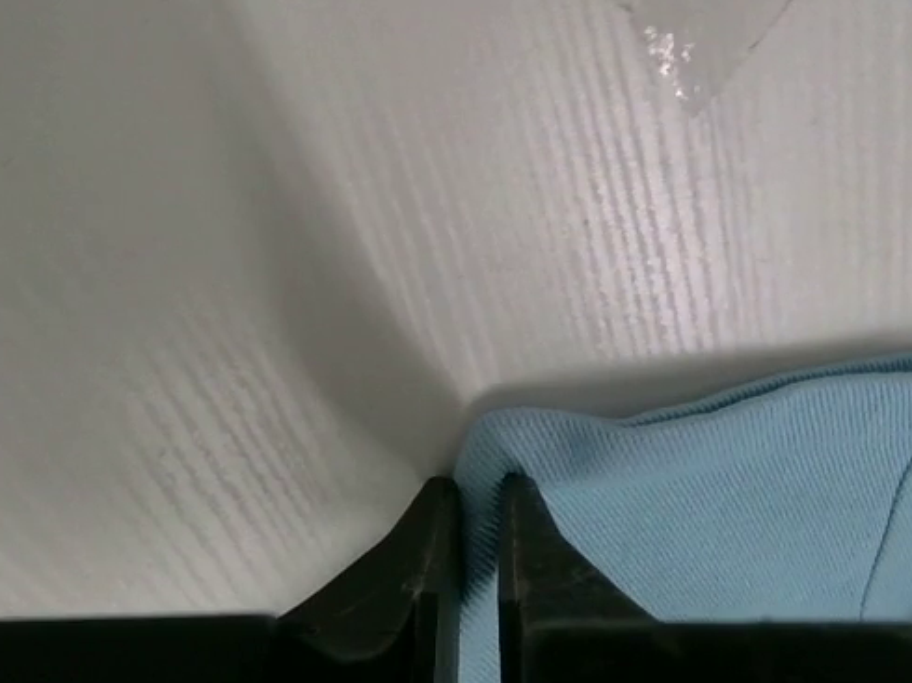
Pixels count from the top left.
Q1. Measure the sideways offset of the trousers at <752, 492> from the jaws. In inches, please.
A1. Should be 2.3 in right.

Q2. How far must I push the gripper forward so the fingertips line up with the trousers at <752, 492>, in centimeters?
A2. Still 0.5 cm.

